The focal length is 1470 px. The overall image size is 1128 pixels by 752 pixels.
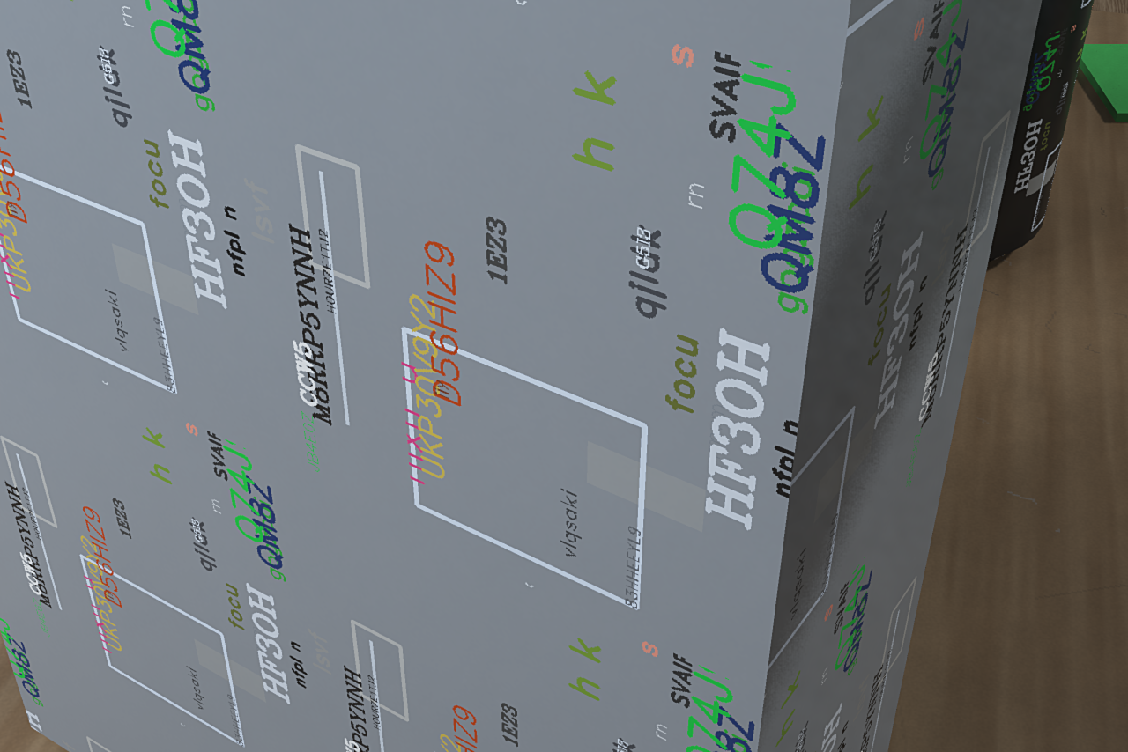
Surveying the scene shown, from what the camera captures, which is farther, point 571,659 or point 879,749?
point 879,749

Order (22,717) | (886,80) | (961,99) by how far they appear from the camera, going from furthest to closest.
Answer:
(22,717), (961,99), (886,80)

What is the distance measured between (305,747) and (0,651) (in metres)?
0.121

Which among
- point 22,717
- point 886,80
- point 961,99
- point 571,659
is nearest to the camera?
point 886,80

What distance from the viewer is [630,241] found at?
15.1cm

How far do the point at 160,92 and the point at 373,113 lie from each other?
0.035 meters

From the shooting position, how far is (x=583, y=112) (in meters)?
0.146

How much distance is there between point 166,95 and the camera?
7.15 inches

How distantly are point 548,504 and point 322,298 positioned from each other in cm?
3.8

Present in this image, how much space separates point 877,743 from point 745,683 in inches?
3.19

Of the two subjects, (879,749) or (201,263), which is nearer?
(201,263)

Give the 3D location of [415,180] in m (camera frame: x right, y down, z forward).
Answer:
(-0.017, -0.022, 0.164)

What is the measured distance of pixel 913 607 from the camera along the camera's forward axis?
0.767 ft

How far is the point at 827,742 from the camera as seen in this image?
0.701 feet

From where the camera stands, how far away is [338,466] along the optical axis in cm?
20.1

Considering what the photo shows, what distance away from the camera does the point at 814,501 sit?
16.5cm

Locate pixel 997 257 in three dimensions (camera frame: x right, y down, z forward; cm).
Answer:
(13.7, -3.8, 46.5)

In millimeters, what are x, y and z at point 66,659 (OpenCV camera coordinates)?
(-97, 56, 288)

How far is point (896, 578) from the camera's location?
21.6 centimetres

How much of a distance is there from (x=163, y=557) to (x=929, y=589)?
0.623ft

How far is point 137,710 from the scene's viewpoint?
28.0 cm

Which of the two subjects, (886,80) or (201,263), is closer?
(886,80)

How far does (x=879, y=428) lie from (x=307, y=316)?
0.073 metres
